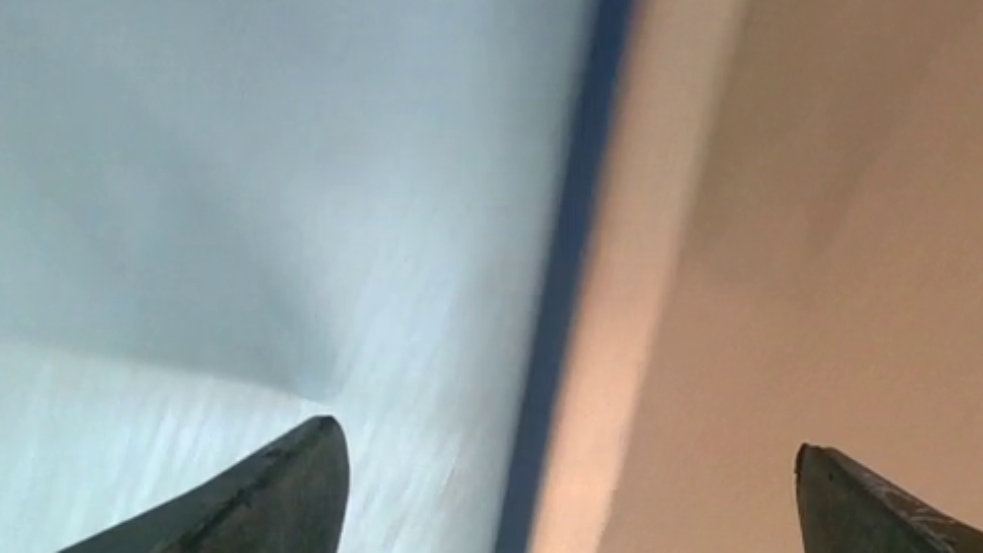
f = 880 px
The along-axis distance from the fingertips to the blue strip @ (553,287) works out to 3 centimeters.
